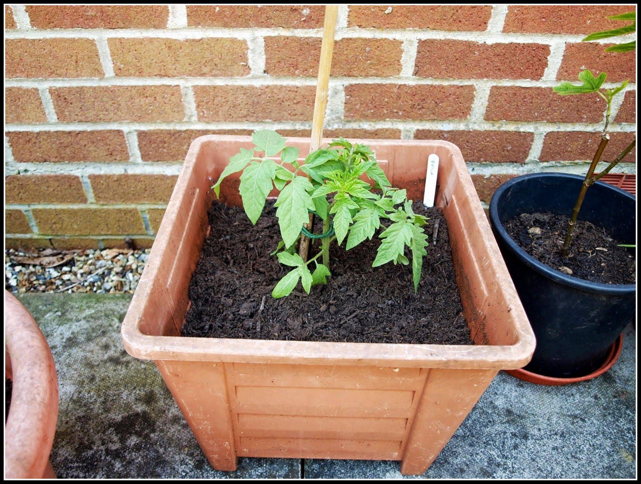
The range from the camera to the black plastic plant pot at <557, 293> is ninety-one centimetres.
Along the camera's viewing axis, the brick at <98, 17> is ninety-seven centimetres out.
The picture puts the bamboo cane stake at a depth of eighty centimetres.
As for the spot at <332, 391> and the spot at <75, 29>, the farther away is the spot at <75, 29>.
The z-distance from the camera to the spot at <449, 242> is ninety-five centimetres.
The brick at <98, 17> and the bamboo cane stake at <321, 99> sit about thirty-nine centimetres from each other.
